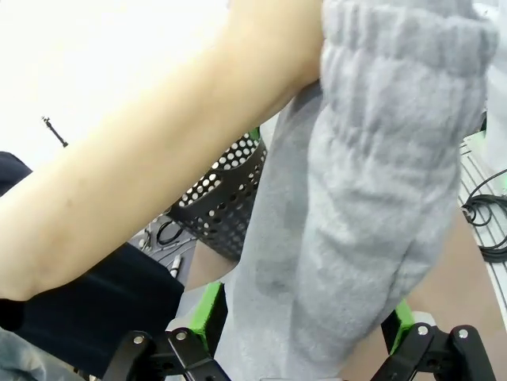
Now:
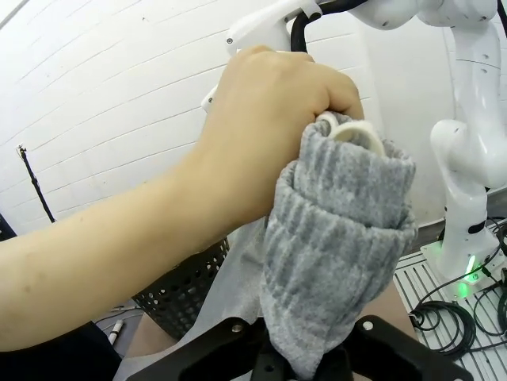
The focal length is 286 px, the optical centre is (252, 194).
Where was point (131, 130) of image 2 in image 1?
[149, 68]
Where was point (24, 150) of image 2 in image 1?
[47, 119]
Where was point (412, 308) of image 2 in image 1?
[463, 202]
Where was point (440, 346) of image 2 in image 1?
[494, 243]
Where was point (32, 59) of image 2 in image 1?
[30, 34]
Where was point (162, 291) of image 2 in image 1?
[211, 213]
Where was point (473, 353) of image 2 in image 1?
out of view
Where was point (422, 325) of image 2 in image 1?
[475, 221]
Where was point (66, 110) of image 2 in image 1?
[79, 69]
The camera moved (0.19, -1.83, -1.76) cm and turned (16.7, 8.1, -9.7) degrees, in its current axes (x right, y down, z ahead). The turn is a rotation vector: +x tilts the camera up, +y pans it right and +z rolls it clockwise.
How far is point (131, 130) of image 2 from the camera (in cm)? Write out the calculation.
In image 1: (149, 68)
Lens distortion: too large to triangulate
Estimated depth ≈ 168.7 cm
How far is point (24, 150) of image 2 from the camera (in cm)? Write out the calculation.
In image 1: (47, 119)
Lens distortion: too large to triangulate
Estimated depth ≈ 134.6 cm
